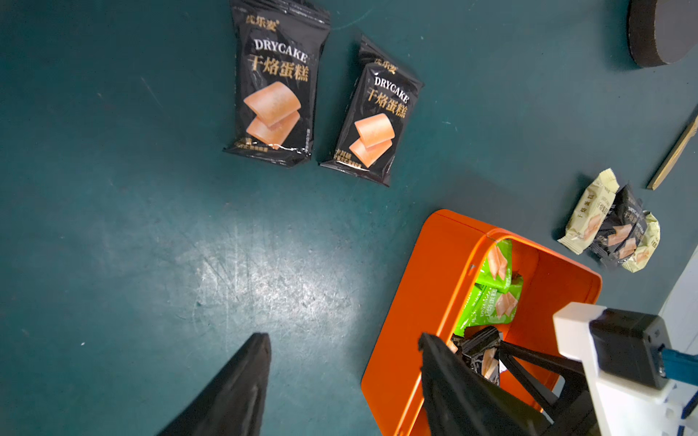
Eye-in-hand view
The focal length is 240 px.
measured fingertip distance to the small black packet at 624,226 (millimeters) = 390
